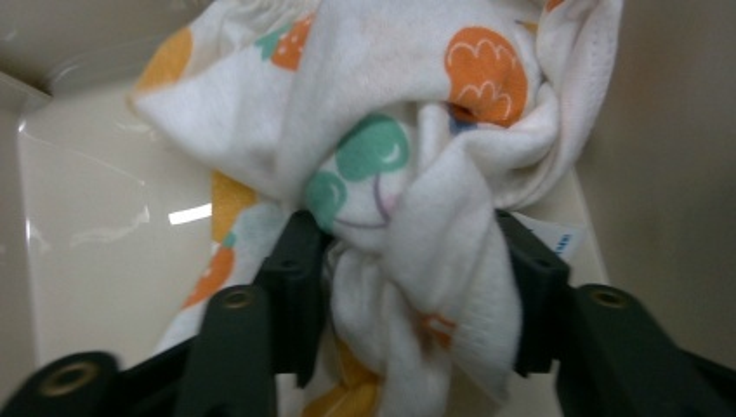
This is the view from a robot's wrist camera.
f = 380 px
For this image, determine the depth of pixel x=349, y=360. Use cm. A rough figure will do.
Around 9 cm
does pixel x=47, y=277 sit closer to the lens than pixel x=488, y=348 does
Nope
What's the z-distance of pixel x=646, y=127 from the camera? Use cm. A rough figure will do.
Around 9 cm
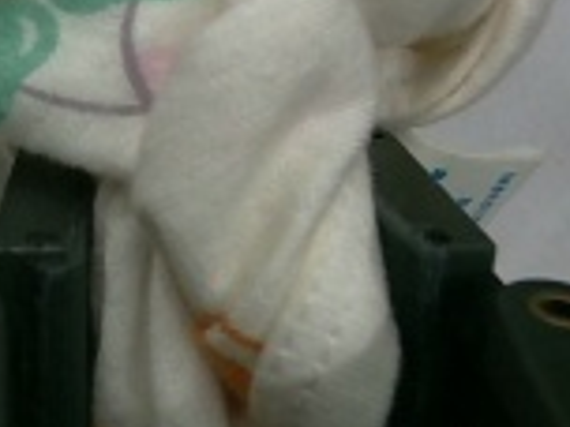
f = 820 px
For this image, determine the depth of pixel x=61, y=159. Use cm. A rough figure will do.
Around 8 cm
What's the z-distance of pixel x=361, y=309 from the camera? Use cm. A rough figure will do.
Around 8 cm
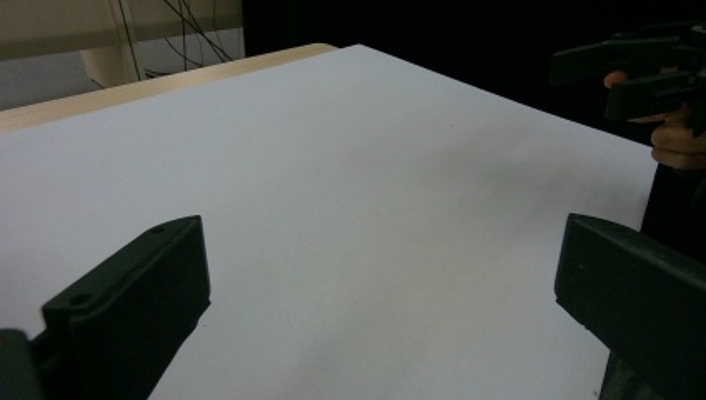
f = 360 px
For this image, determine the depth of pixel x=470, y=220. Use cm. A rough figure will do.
Around 33 cm
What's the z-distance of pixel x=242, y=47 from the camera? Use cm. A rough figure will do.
Around 175 cm
